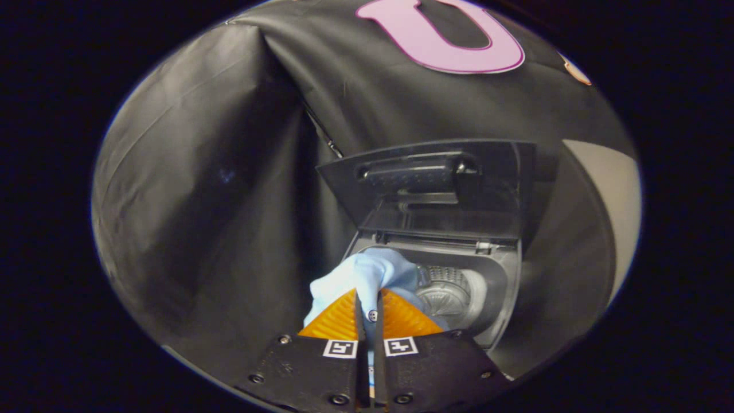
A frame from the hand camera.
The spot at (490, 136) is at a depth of 29 cm.
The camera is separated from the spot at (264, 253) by 38 cm.
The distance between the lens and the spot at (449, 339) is 6 cm.
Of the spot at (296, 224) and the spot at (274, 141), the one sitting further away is the spot at (296, 224).
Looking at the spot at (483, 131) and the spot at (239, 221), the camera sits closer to the spot at (483, 131).
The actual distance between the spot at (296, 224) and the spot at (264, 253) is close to 12 cm.
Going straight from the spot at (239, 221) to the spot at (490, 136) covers 57 cm.
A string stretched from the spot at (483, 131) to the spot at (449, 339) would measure 39 cm.
